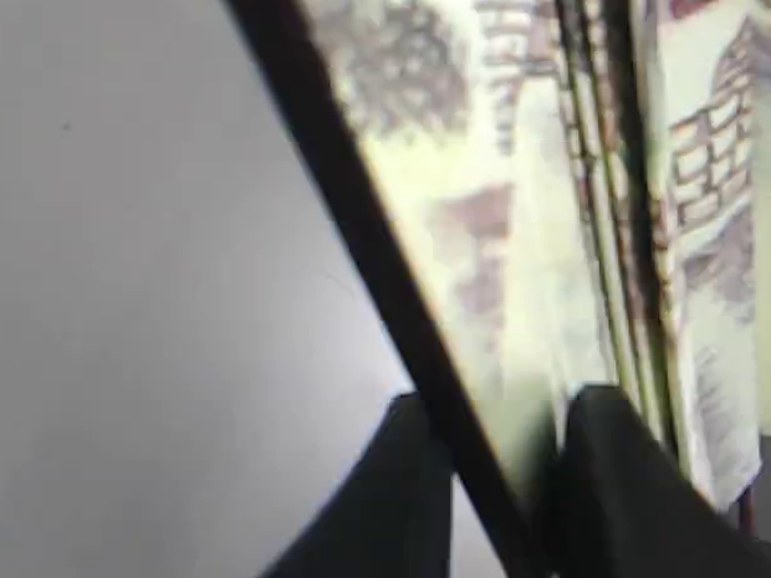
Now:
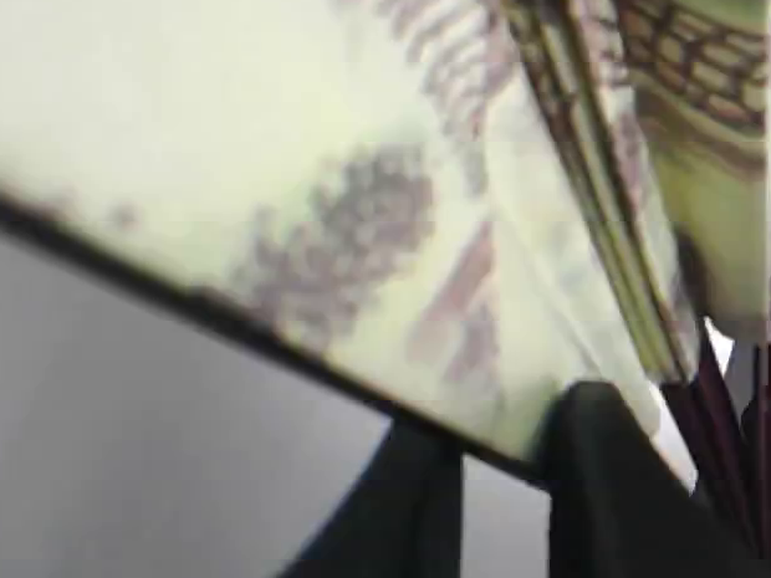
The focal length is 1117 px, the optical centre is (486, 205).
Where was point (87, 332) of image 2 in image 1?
[8, 554]
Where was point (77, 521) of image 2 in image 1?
out of view
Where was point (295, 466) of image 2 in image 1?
out of view
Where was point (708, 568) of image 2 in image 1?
on the gripper
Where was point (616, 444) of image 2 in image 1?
on the gripper
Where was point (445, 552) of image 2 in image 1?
on the gripper
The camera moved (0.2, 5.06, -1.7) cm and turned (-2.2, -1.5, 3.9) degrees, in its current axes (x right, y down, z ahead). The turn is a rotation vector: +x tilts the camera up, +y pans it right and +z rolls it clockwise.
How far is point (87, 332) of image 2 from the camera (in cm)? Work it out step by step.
Match in image 1: (8, 554)
Lens distortion: small
With the camera's turn undone = (8, 554) rotated by (2.2, 1.5, -3.9) degrees = (70, 534)
Parallax in y = 534 - 332 = 202 px
Pixels from centre = 534 - 205 = 329 px
Depth = (focal length × move down - pixels from centre × move ahead) / parallax = (1117 × 5.06 - 329 × (-1.7)) / 202 = (5652.02 - (-559.3)) / 202 = 6211.32 / 202 = 30.7 cm
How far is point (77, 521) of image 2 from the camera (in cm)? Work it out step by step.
Match in image 1: out of view, so can't triangulate
Estimated depth ≈ 31.5 cm
